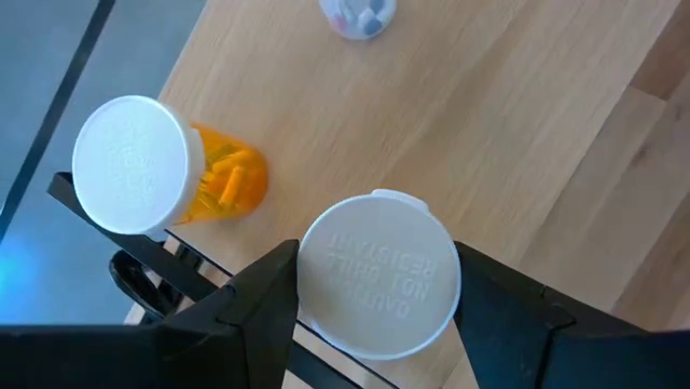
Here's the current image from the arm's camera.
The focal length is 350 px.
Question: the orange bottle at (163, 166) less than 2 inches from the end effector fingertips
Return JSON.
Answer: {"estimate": false}

